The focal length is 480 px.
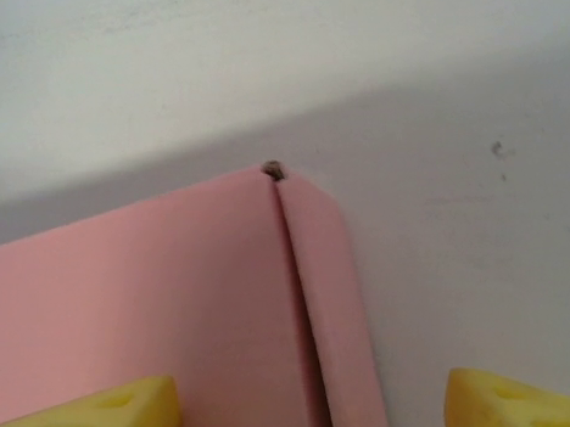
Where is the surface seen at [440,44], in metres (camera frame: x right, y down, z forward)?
(0.042, -0.046, 0.126)

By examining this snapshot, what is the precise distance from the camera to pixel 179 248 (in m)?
0.111

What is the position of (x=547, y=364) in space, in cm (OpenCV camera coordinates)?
(6.1, 3.5, 10.8)

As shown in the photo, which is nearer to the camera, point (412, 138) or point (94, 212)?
point (412, 138)

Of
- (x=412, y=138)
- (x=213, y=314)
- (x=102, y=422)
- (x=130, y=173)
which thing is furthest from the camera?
(x=130, y=173)

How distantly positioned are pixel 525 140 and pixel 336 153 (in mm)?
49

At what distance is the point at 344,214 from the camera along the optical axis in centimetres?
13.0

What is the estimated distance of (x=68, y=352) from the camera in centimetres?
11.7

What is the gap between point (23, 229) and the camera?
0.564 feet

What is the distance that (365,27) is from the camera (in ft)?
0.440

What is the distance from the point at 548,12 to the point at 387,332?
0.091 metres

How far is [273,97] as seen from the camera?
142 millimetres

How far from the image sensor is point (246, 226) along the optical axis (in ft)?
0.347

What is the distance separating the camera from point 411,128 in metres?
0.126

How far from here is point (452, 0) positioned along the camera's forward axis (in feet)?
0.414

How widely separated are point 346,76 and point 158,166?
66 millimetres

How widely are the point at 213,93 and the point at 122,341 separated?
0.259 feet

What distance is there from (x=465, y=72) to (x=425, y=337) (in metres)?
0.070

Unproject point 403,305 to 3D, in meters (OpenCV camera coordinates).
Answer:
(0.031, 0.024, 0.122)

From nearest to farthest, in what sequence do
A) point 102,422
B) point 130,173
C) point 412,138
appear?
point 102,422 < point 412,138 < point 130,173

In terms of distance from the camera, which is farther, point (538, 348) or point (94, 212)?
point (94, 212)

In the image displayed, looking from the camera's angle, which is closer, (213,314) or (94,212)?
(213,314)

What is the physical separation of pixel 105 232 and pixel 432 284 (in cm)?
8.3
